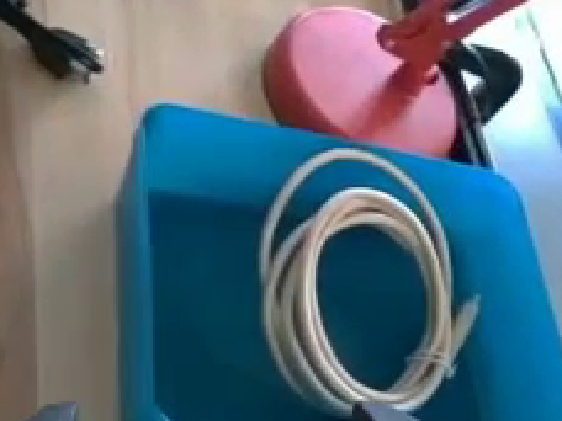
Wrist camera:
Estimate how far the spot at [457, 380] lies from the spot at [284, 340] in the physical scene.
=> Approximately 14.5 cm.
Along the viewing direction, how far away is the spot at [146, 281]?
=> Approximately 37.2 cm.
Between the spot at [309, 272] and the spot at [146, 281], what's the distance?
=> Approximately 9.4 cm.
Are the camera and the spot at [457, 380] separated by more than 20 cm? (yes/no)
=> Yes.
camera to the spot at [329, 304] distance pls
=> Approximately 50.6 cm.
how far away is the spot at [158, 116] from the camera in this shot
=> Approximately 43.7 cm.
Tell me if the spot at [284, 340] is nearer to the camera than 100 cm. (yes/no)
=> Yes.
